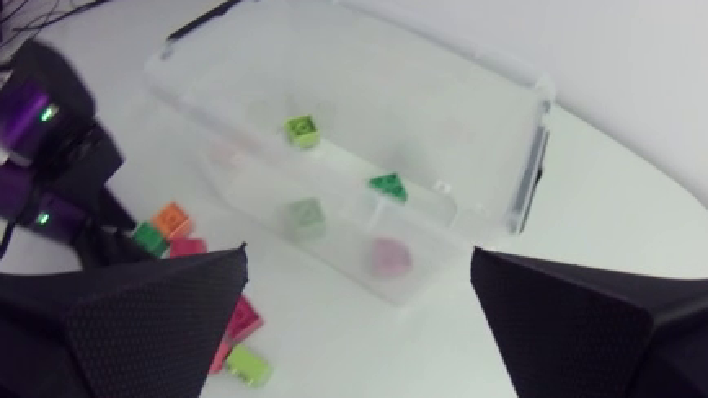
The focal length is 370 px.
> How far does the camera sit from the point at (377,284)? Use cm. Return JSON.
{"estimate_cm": 30.7}
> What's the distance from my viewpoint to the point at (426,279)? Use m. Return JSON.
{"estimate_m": 0.244}
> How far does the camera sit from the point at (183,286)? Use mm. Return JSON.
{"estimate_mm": 71}
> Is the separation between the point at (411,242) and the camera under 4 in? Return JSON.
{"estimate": false}
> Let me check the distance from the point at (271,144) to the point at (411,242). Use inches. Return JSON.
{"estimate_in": 3.6}
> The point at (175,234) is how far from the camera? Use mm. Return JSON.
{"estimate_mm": 333}
